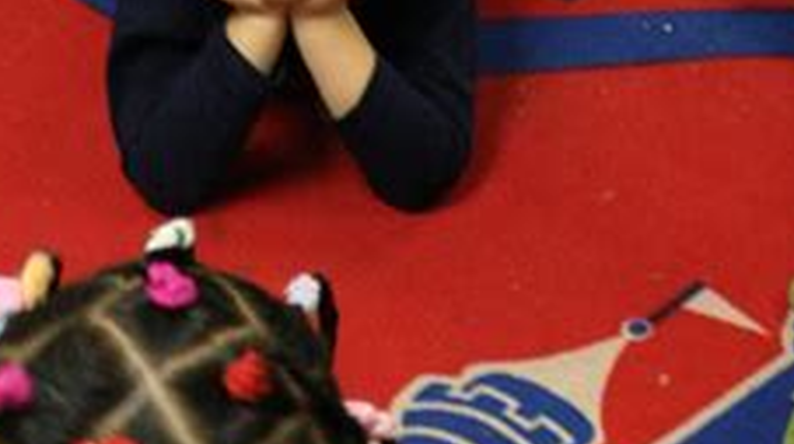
- What's the length of the vector from the surface at 201,92 to the surface at 71,1? In m, please.
- 0.21 m
- How far away from the viewer does the boy's navy long-sleeve shirt at 229,92 sit? In m, please.
- 2.08 m
- Looking at this photo, what's the depth of the surface at 557,361? In m, please.
- 2.03 m
- Report the point-to-point distance between the surface at 557,361 and the boy's navy long-sleeve shirt at 229,92. In m, please.
- 0.24 m
- Work out how far the surface at 71,1 is from the camera's viewpoint. In m, please.
- 2.26 m
- how about the surface at 201,92, is it farther than 1 m from the camera
- yes
- The surface at 295,222 — depth? In m, please.
- 2.12 m
